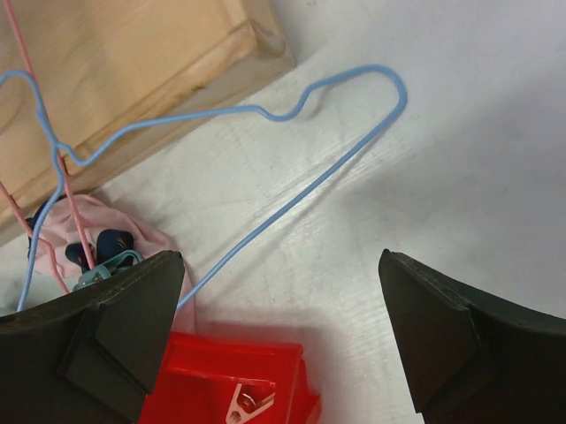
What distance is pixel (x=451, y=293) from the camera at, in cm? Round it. 9 cm
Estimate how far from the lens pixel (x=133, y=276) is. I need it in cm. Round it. 11 cm
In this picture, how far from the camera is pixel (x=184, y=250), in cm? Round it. 29 cm
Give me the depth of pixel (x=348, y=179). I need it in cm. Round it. 23 cm
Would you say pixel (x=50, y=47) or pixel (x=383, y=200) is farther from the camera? pixel (x=50, y=47)
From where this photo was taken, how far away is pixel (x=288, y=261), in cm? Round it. 26 cm
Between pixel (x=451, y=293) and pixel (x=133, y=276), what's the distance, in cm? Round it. 9 cm
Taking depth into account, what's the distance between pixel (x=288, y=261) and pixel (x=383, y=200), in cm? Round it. 8 cm
